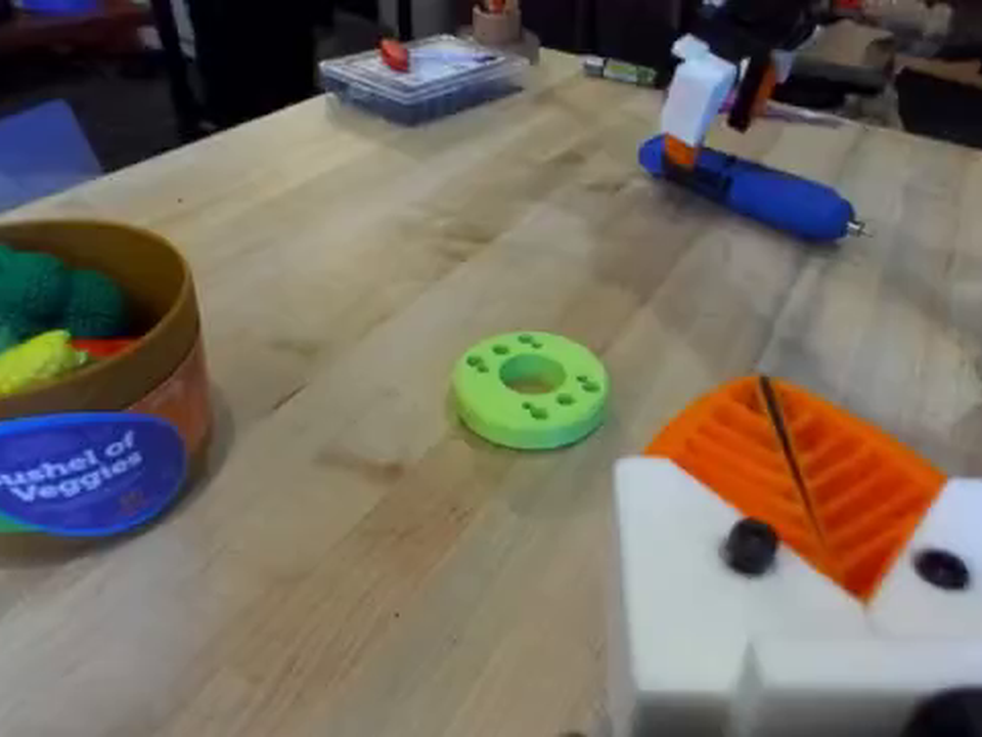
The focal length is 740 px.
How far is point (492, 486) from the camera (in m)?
0.38
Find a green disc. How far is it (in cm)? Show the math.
Pixel: (530, 381)
Edges: (453, 391), (608, 391)
Size in pixels = 608 - 453 = 155 px
Real size ~ 8.6 cm
Distance = focal length * real size / size in pixels = 740 * 8.6 / 155 = 41.1 cm
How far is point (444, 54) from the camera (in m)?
0.84
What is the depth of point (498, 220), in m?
0.61
